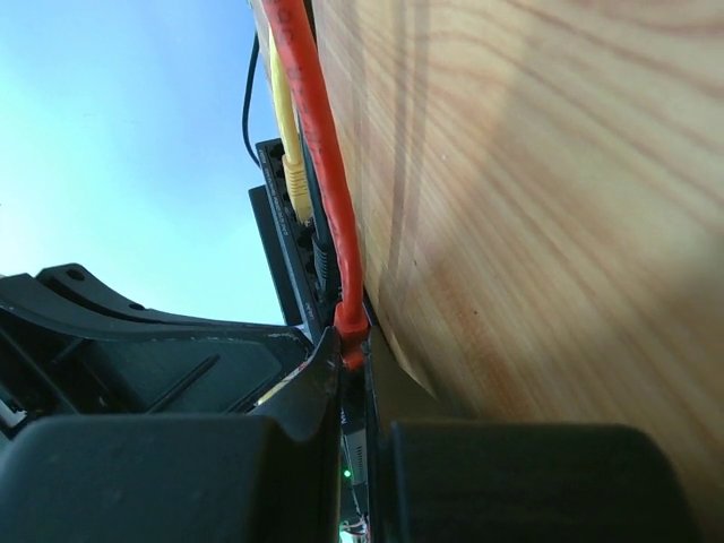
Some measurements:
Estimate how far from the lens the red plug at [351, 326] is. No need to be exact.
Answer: Approximately 134 mm.
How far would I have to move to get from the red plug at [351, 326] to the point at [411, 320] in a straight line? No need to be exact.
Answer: Around 19 mm.
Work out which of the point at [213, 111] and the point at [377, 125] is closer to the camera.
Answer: The point at [377, 125], it seems.
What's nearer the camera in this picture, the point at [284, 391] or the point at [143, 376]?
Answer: The point at [284, 391] is closer to the camera.
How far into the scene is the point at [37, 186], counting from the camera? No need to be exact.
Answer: I'd say 417 mm.
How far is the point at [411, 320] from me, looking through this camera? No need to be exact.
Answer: I'd estimate 126 mm.
